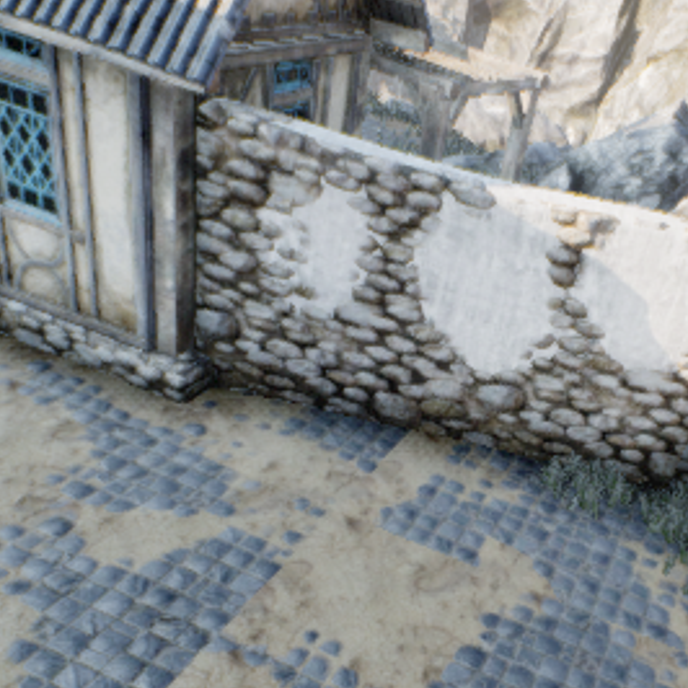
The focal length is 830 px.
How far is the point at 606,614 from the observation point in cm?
731

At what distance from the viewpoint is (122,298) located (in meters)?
9.82

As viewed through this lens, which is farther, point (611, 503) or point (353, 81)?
point (353, 81)

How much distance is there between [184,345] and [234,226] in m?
1.54

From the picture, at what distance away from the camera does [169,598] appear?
705 cm

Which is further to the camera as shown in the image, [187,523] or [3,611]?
[187,523]

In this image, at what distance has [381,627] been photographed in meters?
6.94

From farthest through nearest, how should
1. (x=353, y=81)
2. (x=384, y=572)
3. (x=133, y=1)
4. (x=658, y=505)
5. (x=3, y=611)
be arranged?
(x=353, y=81)
(x=658, y=505)
(x=133, y=1)
(x=384, y=572)
(x=3, y=611)

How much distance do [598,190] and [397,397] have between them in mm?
10280

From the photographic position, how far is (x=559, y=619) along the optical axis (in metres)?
7.20

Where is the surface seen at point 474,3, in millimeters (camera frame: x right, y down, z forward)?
(6369, -14946, 40810)

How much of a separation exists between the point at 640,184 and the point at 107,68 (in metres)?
11.9

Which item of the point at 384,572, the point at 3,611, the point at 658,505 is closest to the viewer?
the point at 3,611

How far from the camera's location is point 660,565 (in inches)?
317

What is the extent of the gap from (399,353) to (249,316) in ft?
5.51

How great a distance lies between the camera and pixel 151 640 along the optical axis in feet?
21.8

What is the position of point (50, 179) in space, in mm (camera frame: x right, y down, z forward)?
(-2847, -1527, 9665)

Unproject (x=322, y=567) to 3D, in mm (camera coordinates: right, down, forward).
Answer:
(-185, 2082, 7562)

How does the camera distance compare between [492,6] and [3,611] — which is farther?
[492,6]

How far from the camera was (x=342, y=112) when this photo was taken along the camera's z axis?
11.7 meters

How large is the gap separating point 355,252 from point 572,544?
3806 millimetres

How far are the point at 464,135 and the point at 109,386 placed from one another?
1481 centimetres

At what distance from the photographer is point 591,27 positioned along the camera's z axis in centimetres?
3550
